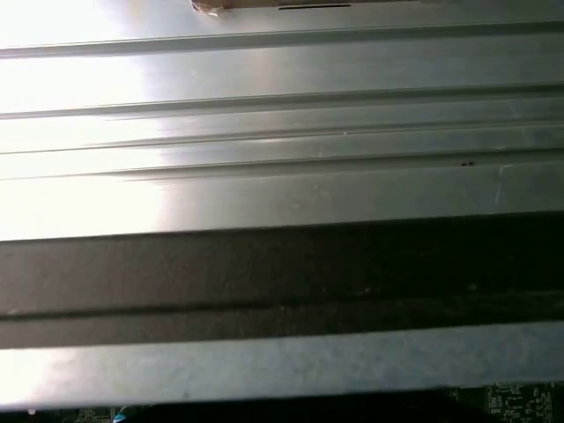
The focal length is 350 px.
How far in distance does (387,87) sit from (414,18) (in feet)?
0.148

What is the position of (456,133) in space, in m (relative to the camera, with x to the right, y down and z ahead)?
(0.111, -0.051, 0.219)

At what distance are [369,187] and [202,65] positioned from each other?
0.421 feet

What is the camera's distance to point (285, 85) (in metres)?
0.213

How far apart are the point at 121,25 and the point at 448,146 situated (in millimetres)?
216

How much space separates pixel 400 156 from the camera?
22.1cm

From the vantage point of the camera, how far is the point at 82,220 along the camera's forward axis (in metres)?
0.224

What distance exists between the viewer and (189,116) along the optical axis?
0.707 feet

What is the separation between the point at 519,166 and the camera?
0.733 ft

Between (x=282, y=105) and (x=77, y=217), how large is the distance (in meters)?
0.150

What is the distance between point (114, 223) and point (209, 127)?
87 mm

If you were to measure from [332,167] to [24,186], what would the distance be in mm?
197

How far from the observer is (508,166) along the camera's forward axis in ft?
0.733

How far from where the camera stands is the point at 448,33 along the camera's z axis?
21.4 cm

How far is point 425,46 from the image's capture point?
21.3cm

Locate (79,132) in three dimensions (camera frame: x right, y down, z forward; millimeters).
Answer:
(-124, -51, 215)

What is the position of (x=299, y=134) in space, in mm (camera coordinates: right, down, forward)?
(12, -50, 218)

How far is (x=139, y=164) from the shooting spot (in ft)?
0.714
